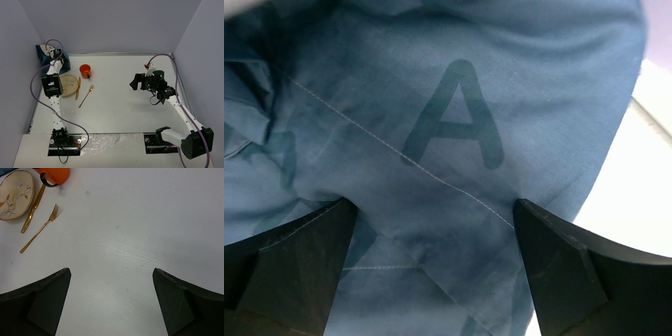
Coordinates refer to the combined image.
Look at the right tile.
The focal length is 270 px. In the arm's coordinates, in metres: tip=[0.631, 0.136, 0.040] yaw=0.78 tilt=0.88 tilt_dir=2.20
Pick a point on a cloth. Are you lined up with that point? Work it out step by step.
Cloth: pixel (448, 126)
Spot straight below the gripper: (434, 203)
Error right in the image ≈ 0.005 m
Error up in the image ≈ 0.041 m
Image right, in the arm's axes = (cos(yaw), sin(yaw)) = (cos(0.78), sin(0.78)) = (0.711, 0.703)
Image up, in the arm's axes = (-sin(yaw), cos(yaw)) = (-0.703, 0.711)
Move = error right · image right + error up · image up = 0.005 · (0.711, 0.703) + 0.041 · (-0.703, 0.711) = (-0.025, 0.033) m
Goal = tip + move = (0.631, 0.136) + (-0.025, 0.033) = (0.606, 0.169) m
Distance to move = √((-0.025)² + 0.033²) = 0.041 m
Lined up (within 0.02 m)? 0.041 ≥ 0.02, so no
